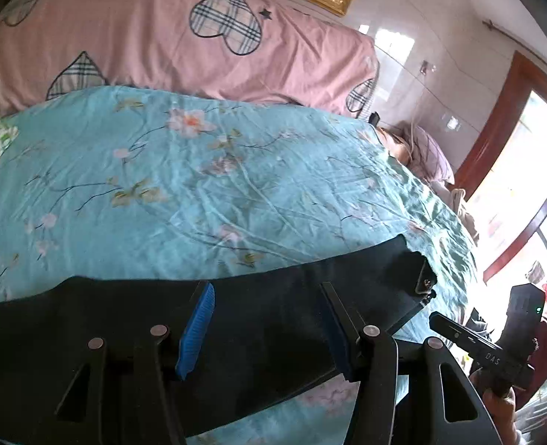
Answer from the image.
1. What distance is point column 328, row 243 from the camera at?
12.3 inches
2. Please report the distance between the lens and the turquoise floral bedspread seen at column 203, row 186.
13.1 inches
3. need distance the turquoise floral bedspread seen at column 203, row 186 to point column 420, row 272
13.8 inches
